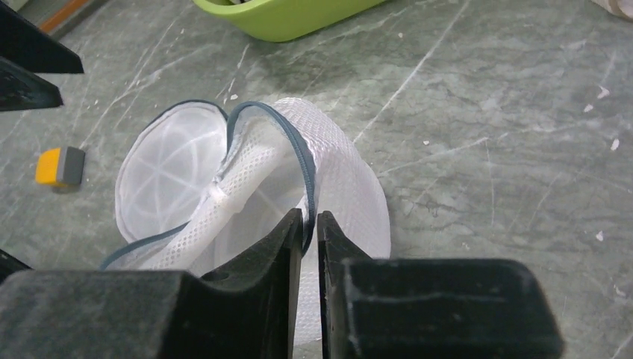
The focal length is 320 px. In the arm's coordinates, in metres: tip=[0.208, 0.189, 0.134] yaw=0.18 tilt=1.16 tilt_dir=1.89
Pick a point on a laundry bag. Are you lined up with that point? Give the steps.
Laundry bag: pixel (218, 177)
Spot straight below the gripper: (309, 218)
Error right in the picture ≈ -0.094 m
Error up in the picture ≈ 0.042 m
Picture right, in the arm's axes = (cos(yaw), sin(yaw)) = (cos(0.18), sin(0.18)) = (0.984, 0.179)
Picture up, in the arm's axes = (-sin(yaw), cos(yaw)) = (-0.179, 0.984)
Move = error right · picture right + error up · picture up = -0.094 · (0.984, 0.179) + 0.042 · (-0.179, 0.984) = (-0.100, 0.025) m
Goal = tip + move = (0.208, 0.189) + (-0.100, 0.025) = (0.108, 0.214) m
Length of the move = √((-0.100)² + 0.025²) = 0.103 m
Lined up (within 0.02 m)? 0.103 ≥ 0.02, so no
